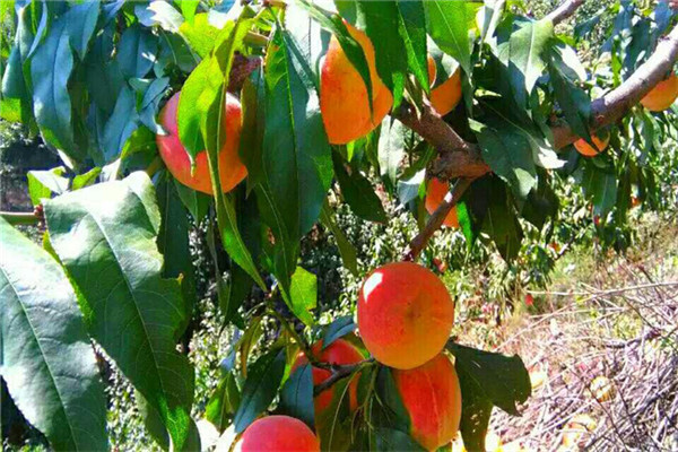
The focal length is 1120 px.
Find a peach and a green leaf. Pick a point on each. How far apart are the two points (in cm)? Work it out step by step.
Peach: at (350, 93), depth ≈ 66.4 cm
Green leaf: at (218, 141), depth ≈ 63.0 cm
Offset in the image plane ≈ 8.1 cm
Depth offset = 66.4 - 63.0 = 3.4 cm
Straight-line distance = √(offset in the image plane² + depth offset²) = √(8.1² + 3.4²) = 8.8 cm
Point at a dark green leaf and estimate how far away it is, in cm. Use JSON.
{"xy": [294, 138], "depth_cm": 61.8}
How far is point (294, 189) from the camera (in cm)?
62.5
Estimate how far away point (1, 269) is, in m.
0.524
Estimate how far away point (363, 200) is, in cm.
87.0
